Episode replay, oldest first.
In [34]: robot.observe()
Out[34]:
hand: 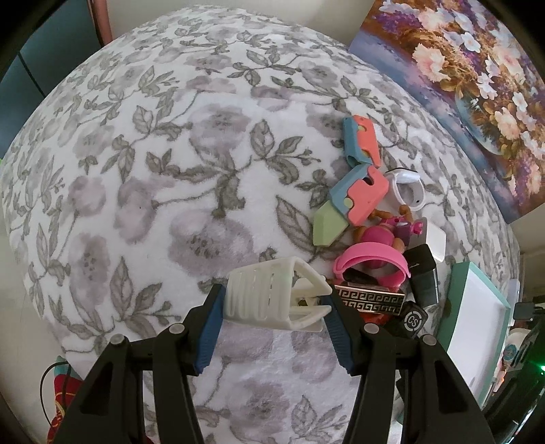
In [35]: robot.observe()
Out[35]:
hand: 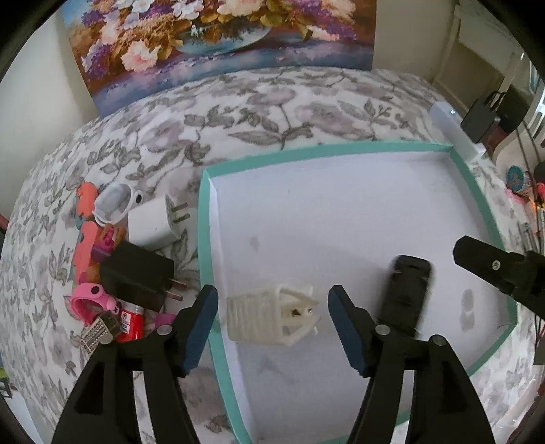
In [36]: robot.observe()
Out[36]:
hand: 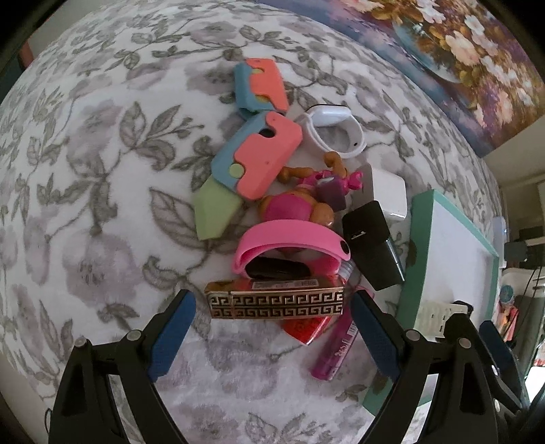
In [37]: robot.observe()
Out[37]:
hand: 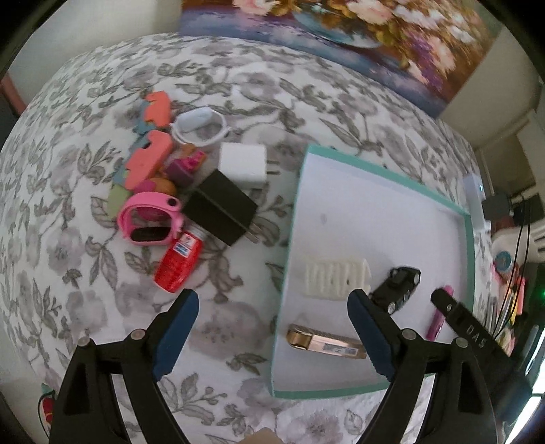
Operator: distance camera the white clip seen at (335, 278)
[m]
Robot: 0.146
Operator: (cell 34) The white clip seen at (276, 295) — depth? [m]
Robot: 0.083
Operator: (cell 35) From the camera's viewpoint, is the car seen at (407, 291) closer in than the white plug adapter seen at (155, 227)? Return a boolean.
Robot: True
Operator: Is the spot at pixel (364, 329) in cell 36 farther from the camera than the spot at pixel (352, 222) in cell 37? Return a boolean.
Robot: False
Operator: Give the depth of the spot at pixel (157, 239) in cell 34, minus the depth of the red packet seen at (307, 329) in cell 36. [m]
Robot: 0.037
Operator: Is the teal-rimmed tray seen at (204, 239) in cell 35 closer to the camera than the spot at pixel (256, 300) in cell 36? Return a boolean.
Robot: False
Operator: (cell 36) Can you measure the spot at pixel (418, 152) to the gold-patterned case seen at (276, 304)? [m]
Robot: 0.247
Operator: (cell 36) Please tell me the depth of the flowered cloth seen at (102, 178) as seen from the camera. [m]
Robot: 0.117
